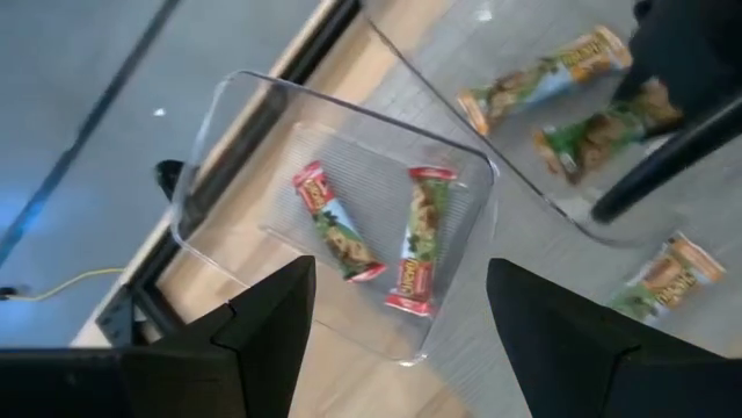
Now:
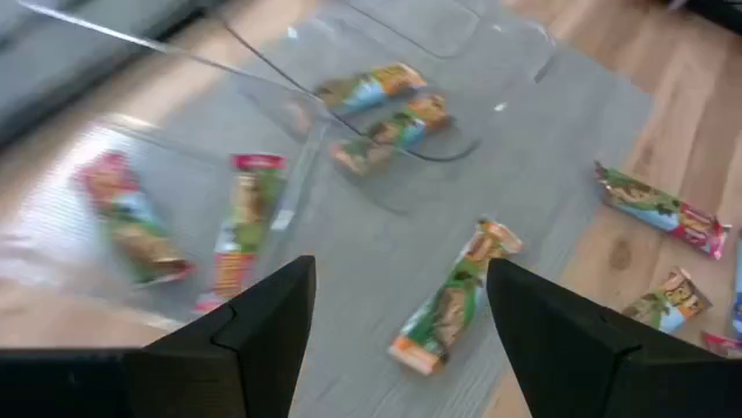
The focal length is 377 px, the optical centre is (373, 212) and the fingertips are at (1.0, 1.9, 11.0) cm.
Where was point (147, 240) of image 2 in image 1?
[346, 243]
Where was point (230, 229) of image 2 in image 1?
[409, 239]
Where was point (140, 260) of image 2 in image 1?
[344, 259]
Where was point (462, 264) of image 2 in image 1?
[635, 289]
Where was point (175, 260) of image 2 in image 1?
[369, 262]
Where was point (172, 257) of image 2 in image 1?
[366, 259]
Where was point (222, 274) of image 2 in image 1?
[406, 277]
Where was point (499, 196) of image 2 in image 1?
[720, 212]
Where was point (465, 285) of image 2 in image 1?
[634, 310]
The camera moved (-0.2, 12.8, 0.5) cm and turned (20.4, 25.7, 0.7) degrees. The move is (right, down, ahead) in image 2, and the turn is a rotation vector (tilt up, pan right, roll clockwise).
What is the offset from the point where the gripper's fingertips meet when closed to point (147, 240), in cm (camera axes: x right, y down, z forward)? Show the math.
In image 1: (346, 243)
Lens distortion: small
With the camera's turn undone = (346, 243) rotated by (-20.4, -25.7, -0.7) degrees = (142, 411)
Parallax in y = 411 - 240 = 171 px
Pixels from centre = 411 - 212 = 199 px
Depth = (focal length × move down - pixels from centre × move ahead) / parallax = (377 × 12.8 - 199 × 0.5) / 171 = (4825.6 - 99.5) / 171 = 4726.1 / 171 = 27.6 cm
Right of the camera ≈ -16.7 cm
Down from the camera ≈ 2.1 cm
From the fingertips = (right, down, depth) - fingertips = (-16.7, 2.1, 27.6) - (1.0, 1.9, 11.0) = (-17.7, 0.2, 16.6) cm
Is that point where the fingertips would close? no
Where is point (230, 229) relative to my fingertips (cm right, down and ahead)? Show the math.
In image 1: (409, 239)
Lens distortion: small
With the camera's turn undone = (409, 239) rotated by (-20.4, -25.7, -0.7) degrees = (228, 394)
Parallax in y = 394 - 229 = 165 px
Pixels from centre = 394 - 212 = 182 px
Depth = (focal length × move down - pixels from centre × move ahead) / parallax = (377 × 12.8 - 182 × 0.5) / 165 = (4825.6 - 91) / 165 = 4734.6 / 165 = 28.7 cm
Right of the camera = (x - centre x) × depth / focal length = (230 - 373) × 28.7 / 377 = -10.9 cm
Down from the camera = (y - centre y) × depth / focal length = (229 - 212) × 28.7 / 377 = 1.3 cm
From the fingertips = (right, down, depth) - fingertips = (-10.9, 1.3, 28.7) - (1.0, 1.9, 11.0) = (-11.9, -0.6, 17.7) cm
Is that point where the fingertips would close? no
